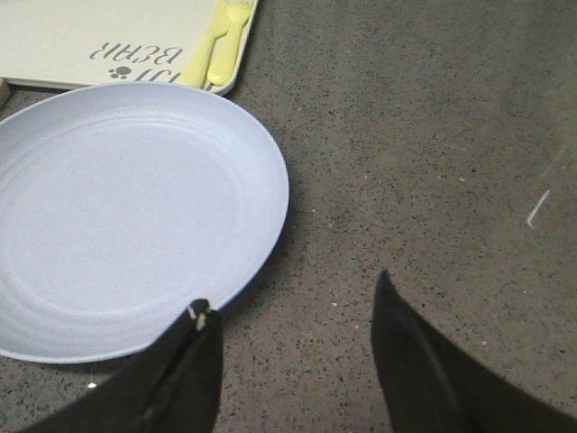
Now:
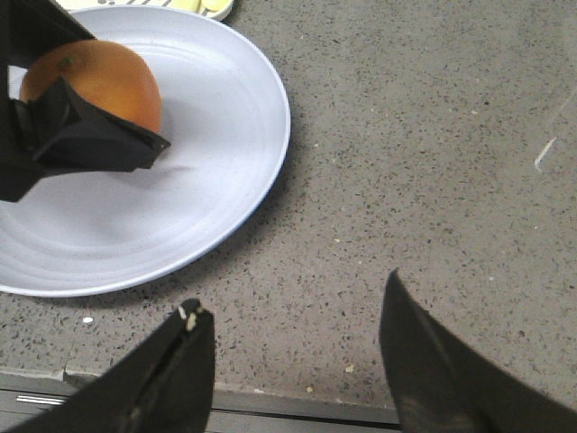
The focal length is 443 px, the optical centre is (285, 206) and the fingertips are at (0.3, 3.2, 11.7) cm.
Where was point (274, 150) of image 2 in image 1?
[274, 217]
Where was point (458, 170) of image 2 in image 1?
[448, 235]
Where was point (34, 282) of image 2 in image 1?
[40, 348]
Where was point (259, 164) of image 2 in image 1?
[260, 229]
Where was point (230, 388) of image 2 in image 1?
out of view
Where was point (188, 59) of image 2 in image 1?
[194, 130]
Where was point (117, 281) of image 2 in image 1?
[121, 348]
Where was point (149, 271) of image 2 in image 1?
[151, 338]
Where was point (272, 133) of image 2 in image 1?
[272, 199]
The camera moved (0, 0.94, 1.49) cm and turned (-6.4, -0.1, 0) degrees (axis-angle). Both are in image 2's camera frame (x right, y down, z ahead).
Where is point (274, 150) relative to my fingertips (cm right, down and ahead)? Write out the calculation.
Match in image 1: (274, 217)
Lens distortion: small
Without the rotation = (274, 217) rotated by (6.4, 0.1, 0) degrees = (275, 167)
Shift in y = 167 − 150 = 17 px
Pixels from centre = 167 − 206 = -39 px
Depth = (focal length × move down − pixels from centre × move ahead) / shift = (443 × 0.94 − (-39) × 1.49) / 17 = (416.42 − (-58.11)) / 17 = 474.53 / 17 = 27.9 cm
Right of the camera = (x − centre x) × depth / focal length = (274 − 285) × 27.9 / 443 = -0.7 cm
Down from the camera = (y − centre y) × depth / focal length = (150 − 206) × 27.9 / 443 = -3.5 cm
Offset = (right, down, depth) − fingertips = (-0.7, -3.5, 27.9) − (0.3, 3.2, 11.7) = (-1.0, -6.7, 16.2) cm
Between the fingers? no
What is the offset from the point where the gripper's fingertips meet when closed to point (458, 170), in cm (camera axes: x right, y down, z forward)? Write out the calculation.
Match in image 1: (448, 235)
Lens distortion: small
Without the rotation = (448, 235) rotated by (6.4, 0.1, 0) degrees = (449, 185)
Shift in y = 185 − 170 = 15 px
Pixels from centre = 185 − 206 = -21 px
Depth = (focal length × move down − pixels from centre × move ahead) / shift = (443 × 0.94 − (-21) × 1.49) / 15 = (416.42 − (-31.29)) / 15 = 447.71 / 15 = 29.8 cm
Right of the camera ≈ 11.5 cm
Down from the camera ≈ -2.3 cm
Offset = (right, down, depth) − fingertips = (11.5, -2.3, 29.8) − (0.3, 3.2, 11.7) = (11.2, -5.5, 18.1) cm
Between the fingers? no
